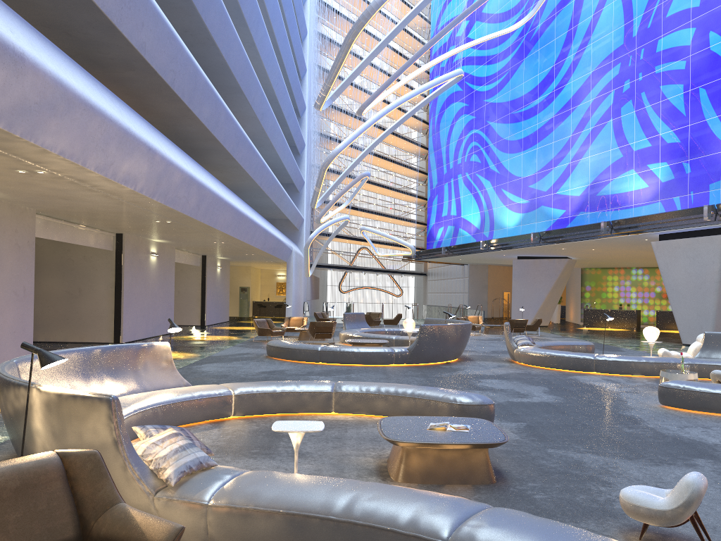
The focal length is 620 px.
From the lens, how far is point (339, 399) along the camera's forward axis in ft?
27.7

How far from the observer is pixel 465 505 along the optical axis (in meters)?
3.70

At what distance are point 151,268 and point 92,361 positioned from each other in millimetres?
15494

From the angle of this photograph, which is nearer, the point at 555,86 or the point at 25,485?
the point at 25,485

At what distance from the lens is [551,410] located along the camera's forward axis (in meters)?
9.24

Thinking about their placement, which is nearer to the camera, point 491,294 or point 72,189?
point 72,189

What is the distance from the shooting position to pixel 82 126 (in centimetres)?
860

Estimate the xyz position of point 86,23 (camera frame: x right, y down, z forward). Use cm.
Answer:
(-523, -511, 1190)

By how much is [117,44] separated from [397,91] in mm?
51608

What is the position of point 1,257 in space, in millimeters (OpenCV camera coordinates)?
(-7323, -701, 12739)

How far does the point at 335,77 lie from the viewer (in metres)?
20.9

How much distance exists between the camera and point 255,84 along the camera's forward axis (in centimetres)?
2244

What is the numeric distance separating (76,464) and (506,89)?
35360 millimetres

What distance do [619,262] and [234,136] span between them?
2685 cm

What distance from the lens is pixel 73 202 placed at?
12.9m

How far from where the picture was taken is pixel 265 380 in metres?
11.9

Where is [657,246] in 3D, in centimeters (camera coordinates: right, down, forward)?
(1147, -176, 2412)

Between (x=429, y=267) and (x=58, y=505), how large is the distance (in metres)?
60.3

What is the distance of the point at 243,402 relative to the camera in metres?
8.13

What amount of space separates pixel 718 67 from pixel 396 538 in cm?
2370

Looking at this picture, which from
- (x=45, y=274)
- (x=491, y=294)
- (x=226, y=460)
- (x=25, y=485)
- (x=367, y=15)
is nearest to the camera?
(x=25, y=485)

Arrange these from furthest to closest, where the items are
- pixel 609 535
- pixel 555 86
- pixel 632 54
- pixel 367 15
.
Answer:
pixel 555 86, pixel 632 54, pixel 367 15, pixel 609 535

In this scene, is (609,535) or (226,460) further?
(226,460)
